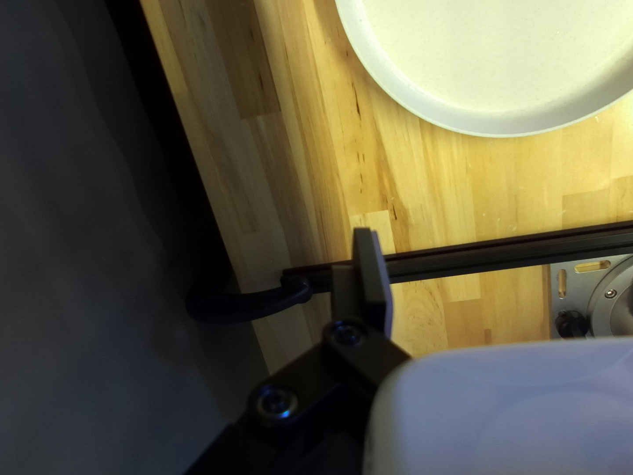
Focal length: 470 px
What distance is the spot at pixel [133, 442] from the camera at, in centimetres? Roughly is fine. It's about 41 centimetres away.
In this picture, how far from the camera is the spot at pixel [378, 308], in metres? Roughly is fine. It's roughly 0.11 metres from the lens.
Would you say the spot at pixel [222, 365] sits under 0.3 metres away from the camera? No.
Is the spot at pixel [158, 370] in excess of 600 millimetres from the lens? No.
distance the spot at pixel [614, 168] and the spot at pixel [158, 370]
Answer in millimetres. Approximately 444 millimetres.
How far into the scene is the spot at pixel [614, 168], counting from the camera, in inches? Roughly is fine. It's 15 inches away.
